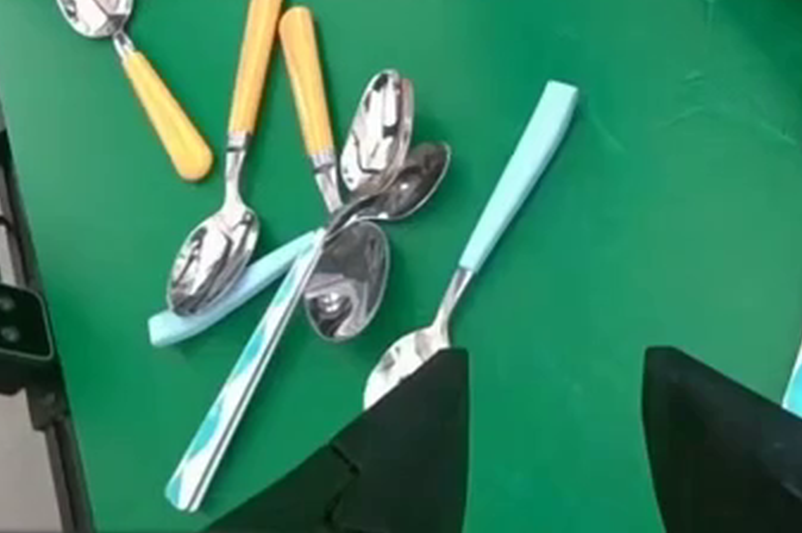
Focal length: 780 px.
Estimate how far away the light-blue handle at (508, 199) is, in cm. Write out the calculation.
Actual span: about 8.6 cm
Opposite edges: (471, 272), (568, 86)
Apparent span = sqrt((568 - 471)^2 + (272 - 86)^2) = 210 px
Depth = focal length * actual span / apparent span = 780 * 8.6 / 210 = 31.9 cm
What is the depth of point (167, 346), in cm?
34.9
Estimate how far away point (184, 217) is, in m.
0.375
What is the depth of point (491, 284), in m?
0.308
